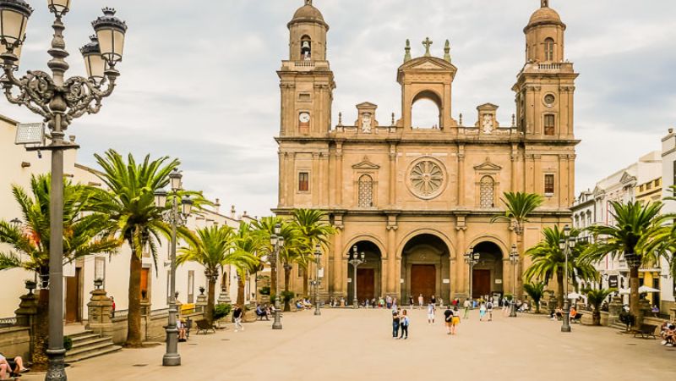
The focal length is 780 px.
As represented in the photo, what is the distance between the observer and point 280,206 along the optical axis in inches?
2734

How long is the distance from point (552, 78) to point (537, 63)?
6.43 ft

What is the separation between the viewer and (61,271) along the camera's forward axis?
12.3 meters

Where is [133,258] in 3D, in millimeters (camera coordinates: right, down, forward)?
(-7885, 2617, 29922)

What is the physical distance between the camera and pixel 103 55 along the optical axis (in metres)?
12.9

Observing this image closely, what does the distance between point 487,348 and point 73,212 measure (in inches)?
625

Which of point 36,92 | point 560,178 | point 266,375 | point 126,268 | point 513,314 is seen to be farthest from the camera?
point 560,178

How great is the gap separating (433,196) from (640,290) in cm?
2766

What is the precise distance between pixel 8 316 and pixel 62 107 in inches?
820

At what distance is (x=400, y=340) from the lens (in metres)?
33.0

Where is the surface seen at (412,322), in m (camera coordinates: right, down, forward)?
(4.52, 7.94, 47.00)

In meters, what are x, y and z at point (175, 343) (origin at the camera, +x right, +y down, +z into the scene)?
(-4.93, 4.62, 23.55)

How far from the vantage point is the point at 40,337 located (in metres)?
22.7

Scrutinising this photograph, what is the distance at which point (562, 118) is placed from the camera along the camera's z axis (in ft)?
231

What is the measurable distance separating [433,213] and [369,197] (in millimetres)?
5957

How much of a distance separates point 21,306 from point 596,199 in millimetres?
55551

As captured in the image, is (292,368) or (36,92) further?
(292,368)

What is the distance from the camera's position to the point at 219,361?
82.0 ft

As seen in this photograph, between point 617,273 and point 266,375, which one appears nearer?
point 266,375

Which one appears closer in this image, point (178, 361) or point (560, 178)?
point (178, 361)

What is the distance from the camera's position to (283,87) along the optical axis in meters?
70.7

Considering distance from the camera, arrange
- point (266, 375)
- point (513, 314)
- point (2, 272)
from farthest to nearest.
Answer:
point (513, 314) → point (2, 272) → point (266, 375)

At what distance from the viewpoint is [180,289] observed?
189ft
